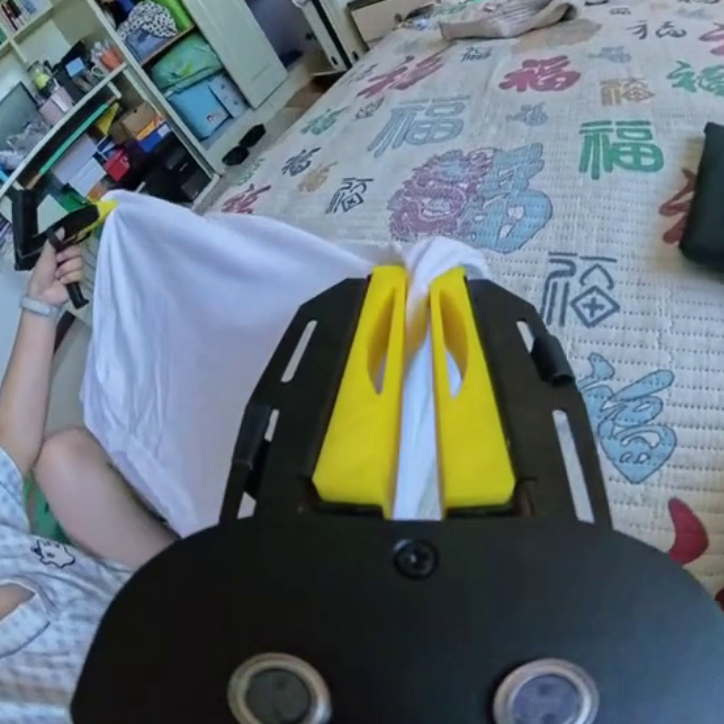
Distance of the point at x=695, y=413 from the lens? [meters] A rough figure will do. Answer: 0.19
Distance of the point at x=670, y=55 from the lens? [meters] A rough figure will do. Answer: 0.28
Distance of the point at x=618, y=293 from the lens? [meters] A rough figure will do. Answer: 0.24
